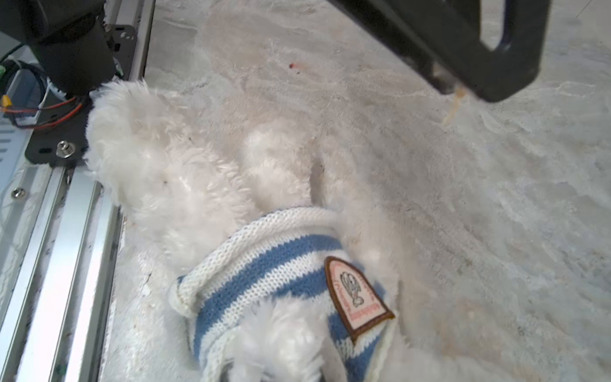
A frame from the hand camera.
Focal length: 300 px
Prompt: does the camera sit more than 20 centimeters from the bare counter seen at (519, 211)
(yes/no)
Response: Yes

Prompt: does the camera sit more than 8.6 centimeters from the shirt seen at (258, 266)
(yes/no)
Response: Yes

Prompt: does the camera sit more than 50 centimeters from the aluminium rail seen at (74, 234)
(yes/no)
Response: No

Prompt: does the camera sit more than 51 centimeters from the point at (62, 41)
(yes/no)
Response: No

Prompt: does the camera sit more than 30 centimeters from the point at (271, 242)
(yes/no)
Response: No

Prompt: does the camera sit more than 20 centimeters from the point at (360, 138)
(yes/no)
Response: Yes

